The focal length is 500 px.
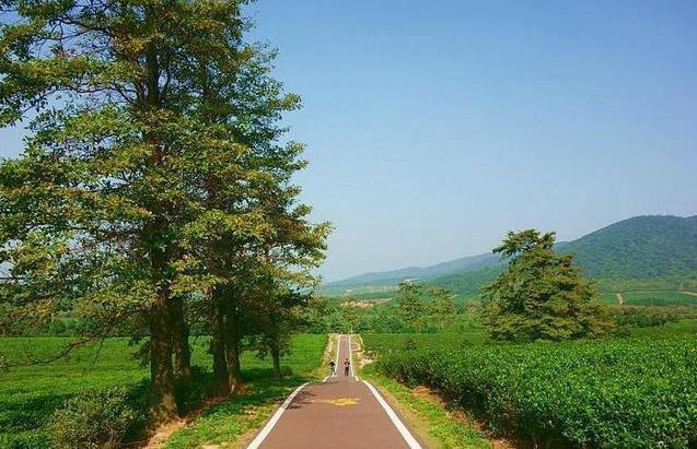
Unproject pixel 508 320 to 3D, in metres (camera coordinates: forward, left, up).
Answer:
(46.06, -14.62, -8.81)

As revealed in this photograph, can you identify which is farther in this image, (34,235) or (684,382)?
(34,235)

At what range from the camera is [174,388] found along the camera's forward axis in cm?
1391

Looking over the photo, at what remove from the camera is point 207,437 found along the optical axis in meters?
9.97

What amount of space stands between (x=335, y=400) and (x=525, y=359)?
18.6 ft

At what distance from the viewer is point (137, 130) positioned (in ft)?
37.8

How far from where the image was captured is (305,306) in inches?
880

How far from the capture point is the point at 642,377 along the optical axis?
8117 millimetres

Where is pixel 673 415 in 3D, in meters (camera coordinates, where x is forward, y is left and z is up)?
(5.78, -3.73, -2.20)

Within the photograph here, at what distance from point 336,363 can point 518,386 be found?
210 ft

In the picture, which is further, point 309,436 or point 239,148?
point 239,148

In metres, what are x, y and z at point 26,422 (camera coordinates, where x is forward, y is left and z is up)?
(15.37, 9.82, -6.05)

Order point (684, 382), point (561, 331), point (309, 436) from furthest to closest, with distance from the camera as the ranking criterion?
point (561, 331)
point (309, 436)
point (684, 382)

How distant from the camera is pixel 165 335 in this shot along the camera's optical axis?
13.0m

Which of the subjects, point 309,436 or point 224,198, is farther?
point 224,198

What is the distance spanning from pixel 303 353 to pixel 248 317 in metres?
56.4

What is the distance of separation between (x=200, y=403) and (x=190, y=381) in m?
1.54

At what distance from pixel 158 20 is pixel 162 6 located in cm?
37

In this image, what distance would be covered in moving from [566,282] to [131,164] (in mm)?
42482

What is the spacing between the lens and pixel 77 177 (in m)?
10.4

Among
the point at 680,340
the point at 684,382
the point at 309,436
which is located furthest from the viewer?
the point at 680,340

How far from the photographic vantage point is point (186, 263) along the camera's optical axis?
36.4 ft

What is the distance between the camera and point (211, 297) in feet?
61.0
